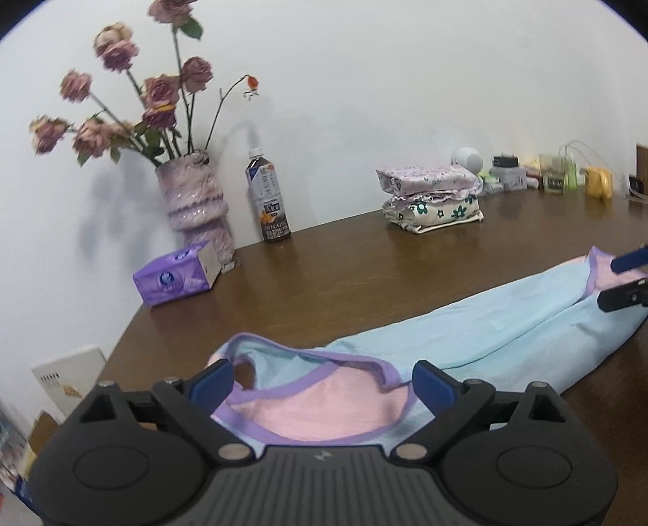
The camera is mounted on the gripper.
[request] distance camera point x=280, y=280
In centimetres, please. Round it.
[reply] roughly 45 cm
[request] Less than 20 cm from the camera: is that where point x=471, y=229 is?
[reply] no
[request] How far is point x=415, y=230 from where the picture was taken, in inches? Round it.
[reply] roughly 20 in
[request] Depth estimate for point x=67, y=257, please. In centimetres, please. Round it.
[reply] roughly 60 cm
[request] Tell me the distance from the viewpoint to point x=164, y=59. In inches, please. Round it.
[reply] roughly 19 in
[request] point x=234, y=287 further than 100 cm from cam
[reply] no
